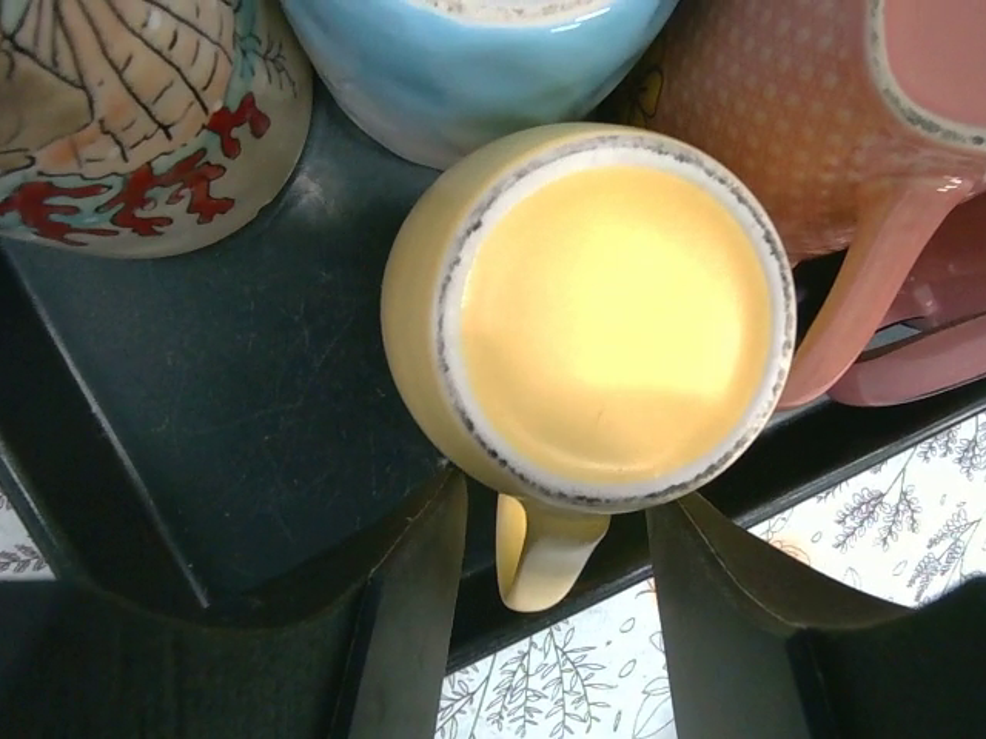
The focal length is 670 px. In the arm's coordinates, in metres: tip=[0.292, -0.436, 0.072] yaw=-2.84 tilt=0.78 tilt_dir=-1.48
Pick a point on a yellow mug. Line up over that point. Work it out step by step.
Yellow mug: pixel (613, 316)
Going straight down, the gripper lands at: (560, 459)
Gap right in the picture ≈ -0.001 m
Gap up in the picture ≈ 0.033 m
Picture right, in the arm's axes = (cos(yaw), sin(yaw)) = (cos(-2.84), sin(-2.84)) = (-0.955, -0.297)
Picture up, in the arm's axes = (-sin(yaw), cos(yaw)) = (0.297, -0.955)
Move = gap right × picture right + gap up × picture up = -0.001 × (-0.955, -0.297) + 0.033 × (0.297, -0.955) = (0.011, -0.031) m
Target = tip + move = (0.292, -0.436) + (0.011, -0.031) = (0.303, -0.467) m
Distance to move = √(0.011² + (-0.031)²) = 0.033 m
Already lined up (within 0.02 m)? 0.033 ≥ 0.02, so no
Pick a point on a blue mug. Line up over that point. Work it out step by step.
Blue mug: pixel (469, 63)
Going straight down, the gripper lands at: (560, 459)
Gap right in the picture ≈ -0.020 m
Gap up in the picture ≈ 0.073 m
Picture right, in the arm's axes = (cos(yaw), sin(yaw)) = (cos(-2.84), sin(-2.84)) = (-0.955, -0.297)
Picture up, in the arm's axes = (-sin(yaw), cos(yaw)) = (0.297, -0.955)
Move = gap right × picture right + gap up × picture up = -0.020 × (-0.955, -0.297) + 0.073 × (0.297, -0.955) = (0.041, -0.064) m
Target = tip + move = (0.292, -0.436) + (0.041, -0.064) = (0.333, -0.500) m
Distance to move = √(0.041² + (-0.064)²) = 0.076 m
Already lined up (within 0.02 m)? 0.076 ≥ 0.02, so no
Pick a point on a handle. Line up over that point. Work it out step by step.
Handle: pixel (541, 562)
Going straight down, the gripper lands at: (560, 459)
Gap right in the picture ≈ -0.007 m
Gap up in the picture ≈ -0.018 m
Picture right, in the arm's axes = (cos(yaw), sin(yaw)) = (cos(-2.84), sin(-2.84)) = (-0.955, -0.297)
Picture up, in the arm's axes = (-sin(yaw), cos(yaw)) = (0.297, -0.955)
Move = gap right × picture right + gap up × picture up = -0.007 × (-0.955, -0.297) + (-0.018) × (0.297, -0.955) = (0.001, 0.019) m
Target = tip + move = (0.292, -0.436) + (0.001, 0.019) = (0.293, -0.417) m
Distance to move = √(0.001² + 0.019²) = 0.019 m
Already lined up (within 0.02 m)? 0.019 < 0.02, so yes
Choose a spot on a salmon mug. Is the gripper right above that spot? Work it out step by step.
Salmon mug: pixel (778, 139)
Going straight down, the gripper lands at: (560, 459)
Gap right in the picture ≈ 0.036 m
Gap up in the picture ≈ 0.065 m
Picture right, in the arm's axes = (cos(yaw), sin(yaw)) = (cos(-2.84), sin(-2.84)) = (-0.955, -0.297)
Picture up, in the arm's axes = (-sin(yaw), cos(yaw)) = (0.297, -0.955)
Move = gap right × picture right + gap up × picture up = 0.036 × (-0.955, -0.297) + 0.065 × (0.297, -0.955) = (-0.015, -0.073) m
Target = tip + move = (0.292, -0.436) + (-0.015, -0.073) = (0.277, -0.509) m
Distance to move = √((-0.015)² + (-0.073)²) = 0.075 m
Lined up (within 0.02 m)? 0.075 ≥ 0.02, so no
